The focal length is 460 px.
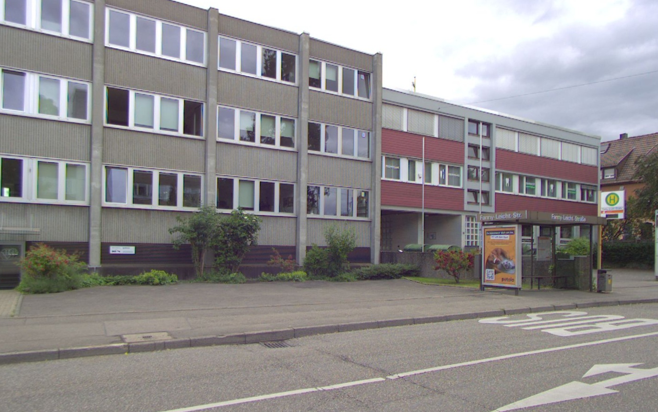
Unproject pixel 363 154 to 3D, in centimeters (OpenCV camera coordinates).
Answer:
(195, -285, 2715)

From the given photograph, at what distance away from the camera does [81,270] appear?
16.3m

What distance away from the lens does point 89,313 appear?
871 cm

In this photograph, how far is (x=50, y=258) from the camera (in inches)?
502

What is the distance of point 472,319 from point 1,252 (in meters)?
21.1

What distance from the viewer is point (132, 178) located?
2386cm

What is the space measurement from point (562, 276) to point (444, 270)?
5.70m

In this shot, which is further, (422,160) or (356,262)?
(422,160)

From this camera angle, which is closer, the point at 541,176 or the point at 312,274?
the point at 312,274

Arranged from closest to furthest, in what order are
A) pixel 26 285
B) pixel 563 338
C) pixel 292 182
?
pixel 563 338
pixel 26 285
pixel 292 182

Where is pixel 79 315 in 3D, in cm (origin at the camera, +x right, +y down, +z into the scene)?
(-489, 205, 857)

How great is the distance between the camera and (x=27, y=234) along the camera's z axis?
671 inches

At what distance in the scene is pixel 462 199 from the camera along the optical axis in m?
31.8

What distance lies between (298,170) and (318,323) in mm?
15226

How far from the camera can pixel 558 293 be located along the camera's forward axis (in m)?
14.6

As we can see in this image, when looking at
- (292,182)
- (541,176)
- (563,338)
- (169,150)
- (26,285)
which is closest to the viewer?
(563,338)

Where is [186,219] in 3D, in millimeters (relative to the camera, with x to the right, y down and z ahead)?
(-6528, 567, 20536)

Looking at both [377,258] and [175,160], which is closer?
[175,160]

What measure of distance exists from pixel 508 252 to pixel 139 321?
11.2m

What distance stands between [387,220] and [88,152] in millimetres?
21237

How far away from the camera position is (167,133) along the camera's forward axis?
20386mm

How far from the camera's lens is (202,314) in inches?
360

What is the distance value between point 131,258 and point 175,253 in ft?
6.23
